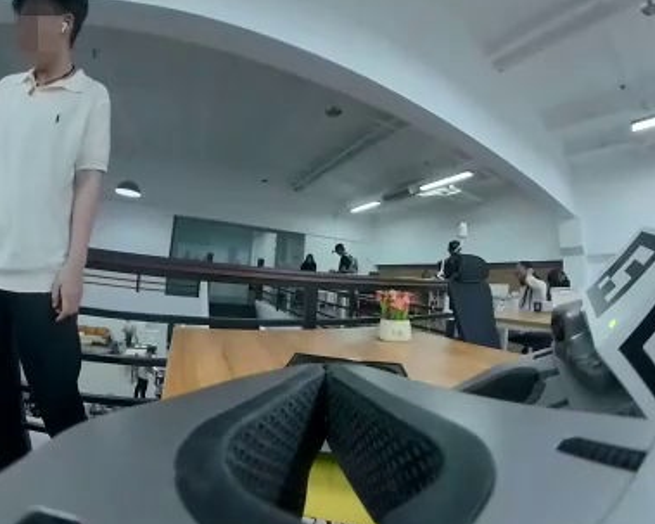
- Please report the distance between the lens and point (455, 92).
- Close to 75.4 inches.
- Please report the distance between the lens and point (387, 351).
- Close to 33.4 inches.
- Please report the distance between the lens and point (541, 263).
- Close to 170.5 inches.
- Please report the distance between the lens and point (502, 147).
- Close to 87.4 inches.
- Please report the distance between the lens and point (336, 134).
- Close to 171.8 inches.
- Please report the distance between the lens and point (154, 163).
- Close to 203.4 inches.
